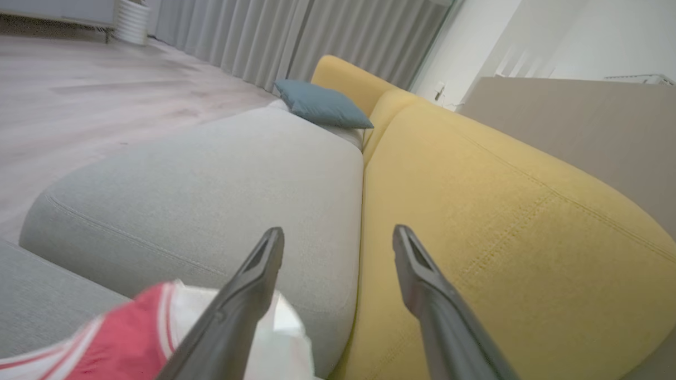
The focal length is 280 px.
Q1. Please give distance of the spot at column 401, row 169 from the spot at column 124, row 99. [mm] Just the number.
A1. 1680

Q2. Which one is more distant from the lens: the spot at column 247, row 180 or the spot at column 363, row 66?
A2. spot at column 363, row 66

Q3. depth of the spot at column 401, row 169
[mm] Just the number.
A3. 714

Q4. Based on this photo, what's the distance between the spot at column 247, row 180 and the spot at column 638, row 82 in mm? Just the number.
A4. 884

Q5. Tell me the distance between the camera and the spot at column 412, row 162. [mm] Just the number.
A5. 652

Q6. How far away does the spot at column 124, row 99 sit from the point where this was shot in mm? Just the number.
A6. 1560

